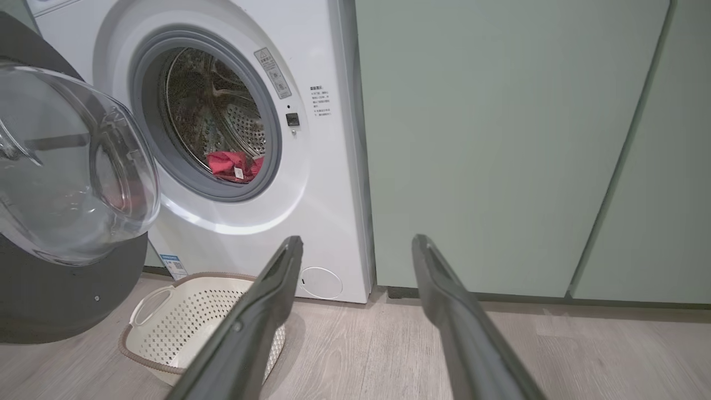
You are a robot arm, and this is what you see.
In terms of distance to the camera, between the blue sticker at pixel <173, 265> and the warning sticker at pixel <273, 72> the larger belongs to the blue sticker.
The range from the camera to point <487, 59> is 396mm.
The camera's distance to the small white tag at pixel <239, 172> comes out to 692mm.
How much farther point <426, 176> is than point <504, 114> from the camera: 79mm.
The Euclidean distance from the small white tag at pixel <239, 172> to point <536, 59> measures 651mm.
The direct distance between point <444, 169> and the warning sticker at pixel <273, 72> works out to 352mm.
